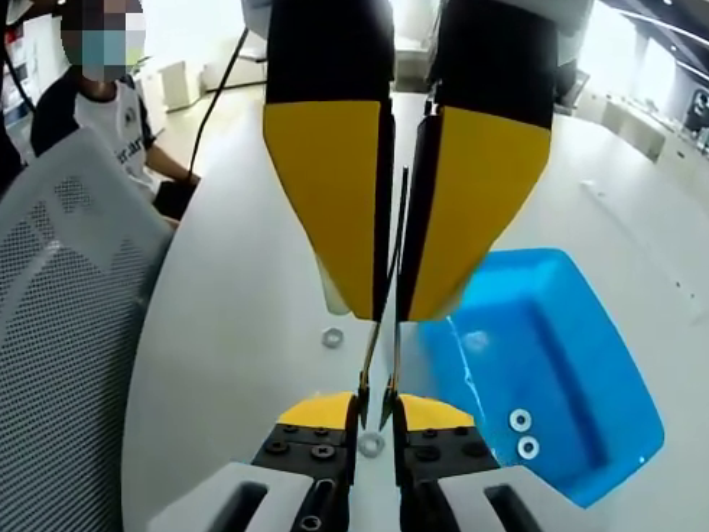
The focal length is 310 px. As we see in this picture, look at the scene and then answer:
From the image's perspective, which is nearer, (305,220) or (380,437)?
(305,220)

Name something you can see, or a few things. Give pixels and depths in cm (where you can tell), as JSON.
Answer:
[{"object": "washer", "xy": [371, 445], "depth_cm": 15.3}, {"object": "thin metal tweezers", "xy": [392, 275]}, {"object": "seated person", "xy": [93, 78]}]

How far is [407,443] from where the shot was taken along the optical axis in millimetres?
73

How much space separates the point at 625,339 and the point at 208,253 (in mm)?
395

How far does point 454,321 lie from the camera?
0.209 meters

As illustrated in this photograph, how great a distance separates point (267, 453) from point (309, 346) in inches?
5.26

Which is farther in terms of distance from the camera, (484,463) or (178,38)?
(178,38)

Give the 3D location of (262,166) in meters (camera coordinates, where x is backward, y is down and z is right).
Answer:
(-0.384, -0.132, -0.126)

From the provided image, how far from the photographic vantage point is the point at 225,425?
0.517ft

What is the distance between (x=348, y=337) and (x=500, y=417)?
11.4cm

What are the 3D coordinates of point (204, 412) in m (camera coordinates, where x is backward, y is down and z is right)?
(-0.162, 0.093, -0.097)

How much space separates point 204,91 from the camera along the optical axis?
3538mm

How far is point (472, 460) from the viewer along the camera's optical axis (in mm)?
62

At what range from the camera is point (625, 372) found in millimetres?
123

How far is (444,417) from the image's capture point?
84mm

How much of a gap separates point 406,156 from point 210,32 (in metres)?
4.314

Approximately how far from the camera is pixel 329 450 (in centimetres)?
6.9

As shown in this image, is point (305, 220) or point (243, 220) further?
point (243, 220)
